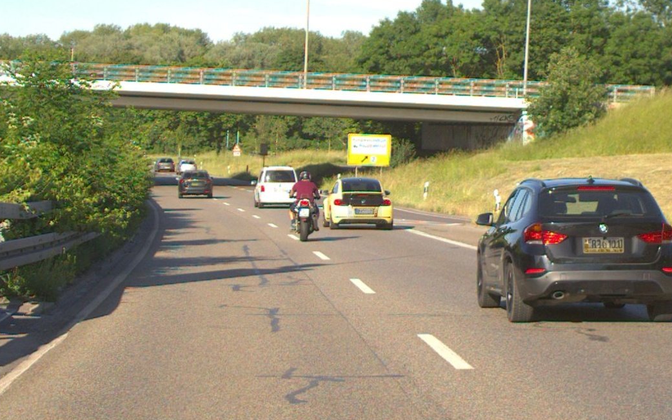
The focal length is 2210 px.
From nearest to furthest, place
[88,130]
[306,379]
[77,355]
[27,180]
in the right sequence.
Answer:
1. [306,379]
2. [77,355]
3. [27,180]
4. [88,130]

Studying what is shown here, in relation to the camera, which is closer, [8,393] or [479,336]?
[8,393]

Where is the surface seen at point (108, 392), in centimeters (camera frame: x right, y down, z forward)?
(-159, 127, 1544)

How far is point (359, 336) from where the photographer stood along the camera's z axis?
20811mm

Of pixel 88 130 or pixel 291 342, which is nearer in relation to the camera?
pixel 291 342

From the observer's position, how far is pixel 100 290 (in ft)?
94.9

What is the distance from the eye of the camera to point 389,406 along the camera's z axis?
14.6m

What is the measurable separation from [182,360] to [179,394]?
2.86 metres

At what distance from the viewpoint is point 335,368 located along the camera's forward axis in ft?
57.7

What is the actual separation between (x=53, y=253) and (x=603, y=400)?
12.5 metres

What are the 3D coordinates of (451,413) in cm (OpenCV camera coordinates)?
(75, 130, 1429)

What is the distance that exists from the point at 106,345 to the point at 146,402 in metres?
4.87

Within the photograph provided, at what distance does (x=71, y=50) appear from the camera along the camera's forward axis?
34.6 meters

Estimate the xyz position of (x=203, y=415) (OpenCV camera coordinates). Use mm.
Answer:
(-847, 1303, 14082)

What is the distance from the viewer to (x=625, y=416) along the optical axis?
46.8ft

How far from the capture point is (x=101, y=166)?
34.5 m

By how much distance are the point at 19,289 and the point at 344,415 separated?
39.3 ft

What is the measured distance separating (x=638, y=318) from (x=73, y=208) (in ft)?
27.1

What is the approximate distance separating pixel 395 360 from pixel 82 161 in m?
16.6

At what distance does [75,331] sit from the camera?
2121 centimetres

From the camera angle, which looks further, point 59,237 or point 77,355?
point 59,237

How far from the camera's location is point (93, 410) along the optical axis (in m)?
14.3

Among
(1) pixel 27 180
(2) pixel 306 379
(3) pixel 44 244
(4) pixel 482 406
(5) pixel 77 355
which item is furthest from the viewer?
(1) pixel 27 180
